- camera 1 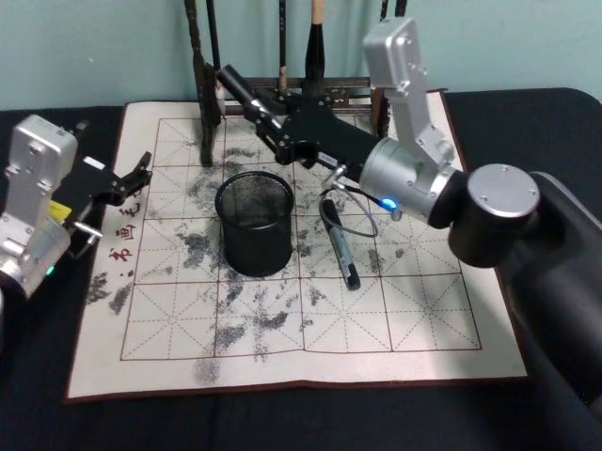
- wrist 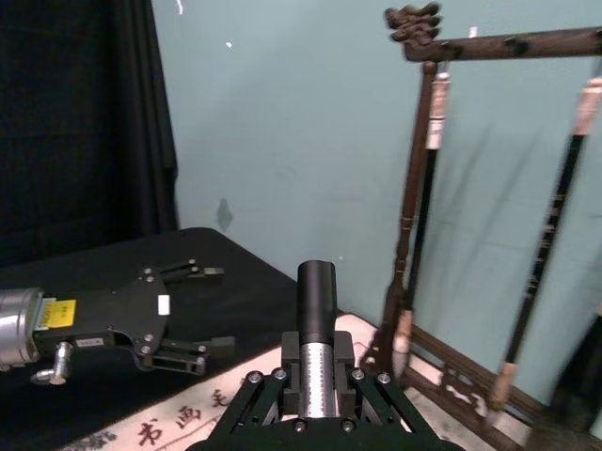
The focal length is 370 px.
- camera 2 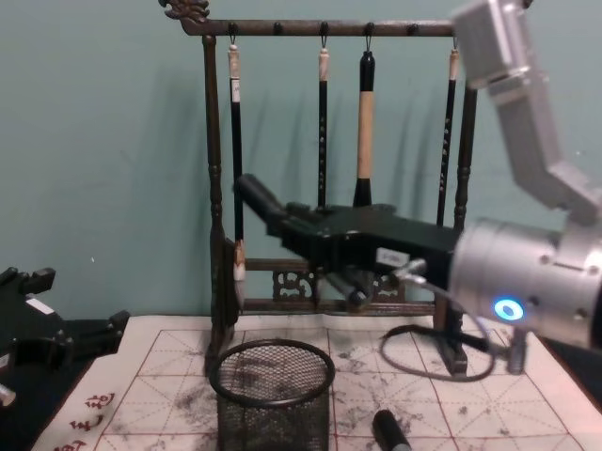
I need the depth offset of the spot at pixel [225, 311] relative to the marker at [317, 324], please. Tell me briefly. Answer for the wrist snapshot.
Estimated 370 mm.
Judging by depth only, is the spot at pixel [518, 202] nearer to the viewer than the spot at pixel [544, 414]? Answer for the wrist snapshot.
No
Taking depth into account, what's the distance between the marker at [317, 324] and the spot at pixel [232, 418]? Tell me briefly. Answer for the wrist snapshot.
Best guess: 52 mm.
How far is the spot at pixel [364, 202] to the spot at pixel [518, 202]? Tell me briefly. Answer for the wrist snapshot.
Around 184 mm, point to point.
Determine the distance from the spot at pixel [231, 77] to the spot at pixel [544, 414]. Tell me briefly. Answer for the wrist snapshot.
My estimate is 622 mm.
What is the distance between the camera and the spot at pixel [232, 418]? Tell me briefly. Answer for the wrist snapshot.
The camera is 121 mm from the spot at pixel [232, 418].
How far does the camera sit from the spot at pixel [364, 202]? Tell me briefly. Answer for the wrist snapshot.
Roughly 478 mm from the viewpoint.
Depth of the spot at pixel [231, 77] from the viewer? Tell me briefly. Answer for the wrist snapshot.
Depth: 644 mm.
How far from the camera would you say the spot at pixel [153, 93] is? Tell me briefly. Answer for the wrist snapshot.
That's 828 mm.
